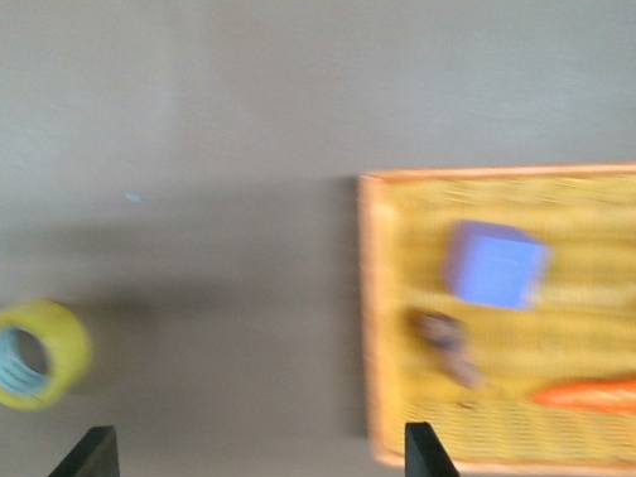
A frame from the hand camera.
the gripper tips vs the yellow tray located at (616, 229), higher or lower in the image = lower
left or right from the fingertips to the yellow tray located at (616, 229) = right
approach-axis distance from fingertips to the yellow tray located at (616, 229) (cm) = 29.9
